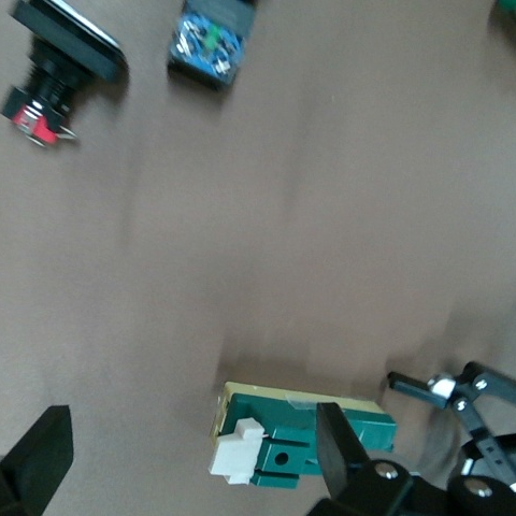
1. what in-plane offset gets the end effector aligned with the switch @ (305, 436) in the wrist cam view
Translate 6.2 centimetres right and 5.5 centimetres down.
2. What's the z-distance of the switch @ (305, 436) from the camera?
Roughly 24.7 centimetres.
